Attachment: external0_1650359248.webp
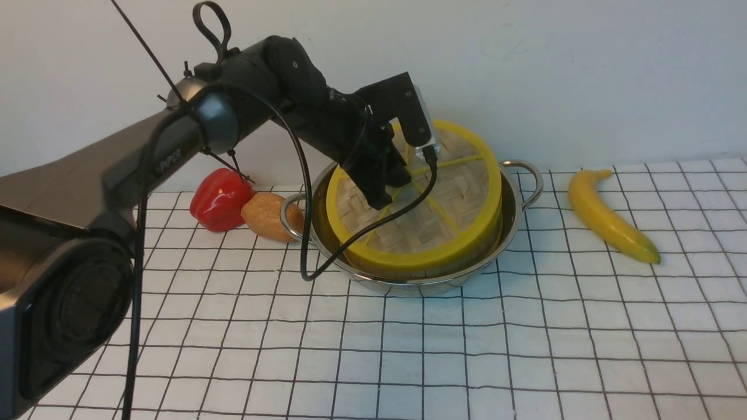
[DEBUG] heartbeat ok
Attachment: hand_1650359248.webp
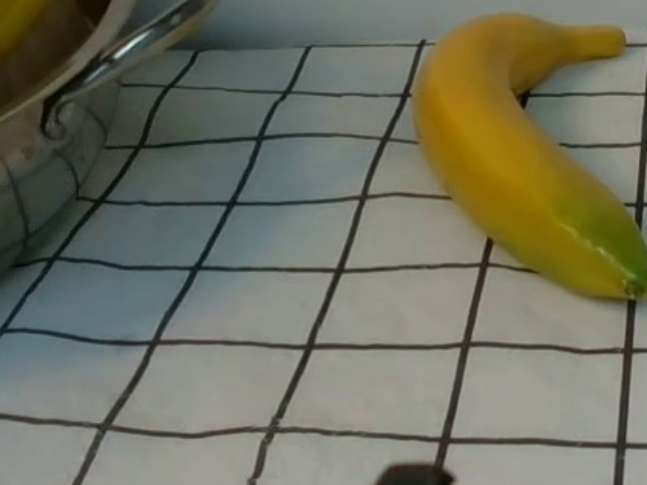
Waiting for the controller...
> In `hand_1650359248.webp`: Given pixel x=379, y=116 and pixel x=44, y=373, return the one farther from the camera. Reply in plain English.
Pixel x=379, y=116, by depth.
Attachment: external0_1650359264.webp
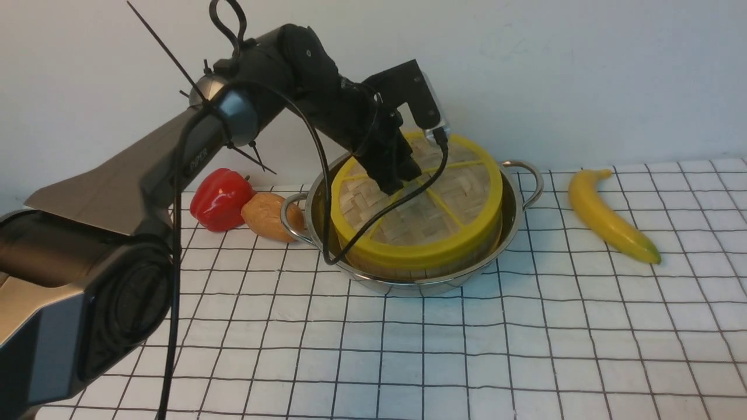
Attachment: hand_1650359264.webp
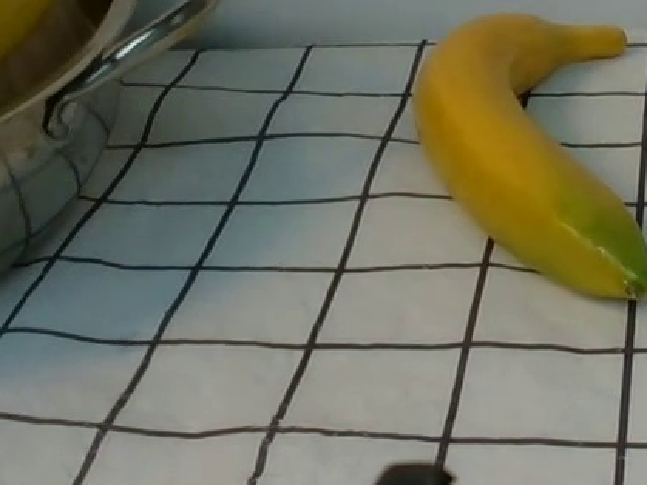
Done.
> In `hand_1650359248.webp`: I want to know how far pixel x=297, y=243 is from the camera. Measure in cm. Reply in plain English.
Estimated at 48.1 centimetres.
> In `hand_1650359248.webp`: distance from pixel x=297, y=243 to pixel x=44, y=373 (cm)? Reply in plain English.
roughly 9.3 centimetres
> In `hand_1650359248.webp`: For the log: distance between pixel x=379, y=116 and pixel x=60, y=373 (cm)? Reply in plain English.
Best guess: 17.3 centimetres.
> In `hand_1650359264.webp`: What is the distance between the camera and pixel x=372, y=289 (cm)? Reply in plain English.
Somewhere near 45.0 centimetres.
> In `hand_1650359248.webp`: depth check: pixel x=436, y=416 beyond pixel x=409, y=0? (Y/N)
N
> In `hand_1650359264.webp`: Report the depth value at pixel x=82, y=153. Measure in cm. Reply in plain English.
It's 50.3 centimetres away.
